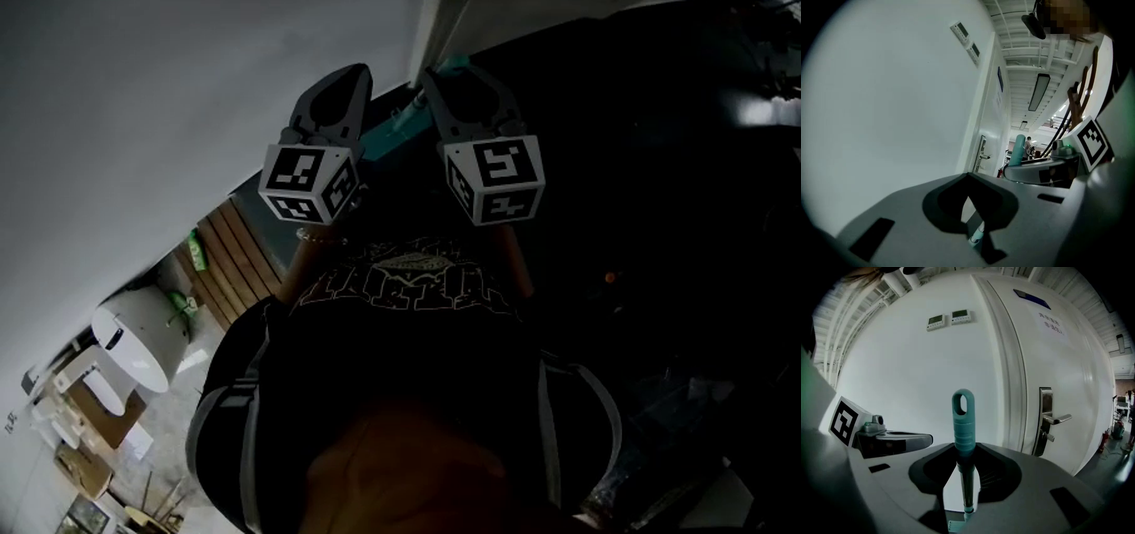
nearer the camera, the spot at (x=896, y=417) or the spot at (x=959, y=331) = The spot at (x=959, y=331).
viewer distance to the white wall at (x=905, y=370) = 11.6 inches.
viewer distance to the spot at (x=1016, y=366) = 9.7 inches.
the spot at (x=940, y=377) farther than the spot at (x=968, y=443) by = 7.8 inches.
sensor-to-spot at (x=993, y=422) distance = 11.4 inches.
